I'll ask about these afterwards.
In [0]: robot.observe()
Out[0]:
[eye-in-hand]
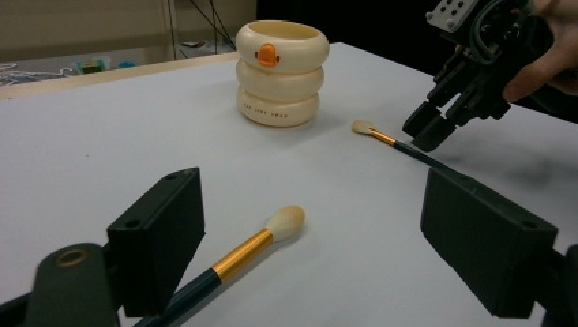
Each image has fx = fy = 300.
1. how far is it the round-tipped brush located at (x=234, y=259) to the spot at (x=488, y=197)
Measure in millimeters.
151mm.
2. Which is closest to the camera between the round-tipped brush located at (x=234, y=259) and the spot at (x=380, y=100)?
The round-tipped brush located at (x=234, y=259).
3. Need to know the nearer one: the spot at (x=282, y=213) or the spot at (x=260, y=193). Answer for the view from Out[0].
The spot at (x=282, y=213).
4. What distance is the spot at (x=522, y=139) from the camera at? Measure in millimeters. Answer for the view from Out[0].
394mm.
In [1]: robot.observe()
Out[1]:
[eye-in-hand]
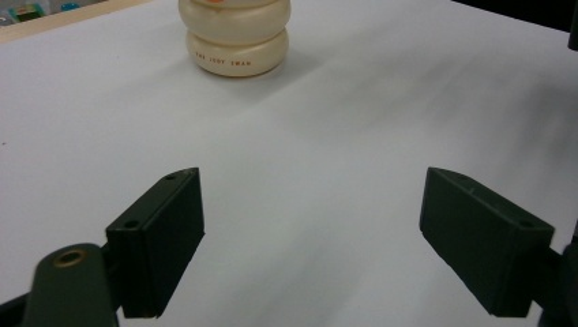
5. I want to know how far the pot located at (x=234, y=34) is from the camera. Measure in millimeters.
249mm.
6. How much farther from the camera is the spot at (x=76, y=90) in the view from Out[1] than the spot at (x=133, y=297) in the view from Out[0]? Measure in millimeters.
196mm.
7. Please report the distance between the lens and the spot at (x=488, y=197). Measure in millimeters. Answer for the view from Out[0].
78mm.
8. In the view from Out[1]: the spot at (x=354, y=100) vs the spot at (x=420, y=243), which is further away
The spot at (x=354, y=100).
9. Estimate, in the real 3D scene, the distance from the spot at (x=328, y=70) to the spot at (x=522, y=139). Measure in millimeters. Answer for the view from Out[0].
308mm.
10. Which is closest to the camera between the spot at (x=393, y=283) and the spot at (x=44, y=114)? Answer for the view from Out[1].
The spot at (x=393, y=283).
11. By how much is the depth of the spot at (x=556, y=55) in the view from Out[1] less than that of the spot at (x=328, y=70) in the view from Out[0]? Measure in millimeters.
165mm.
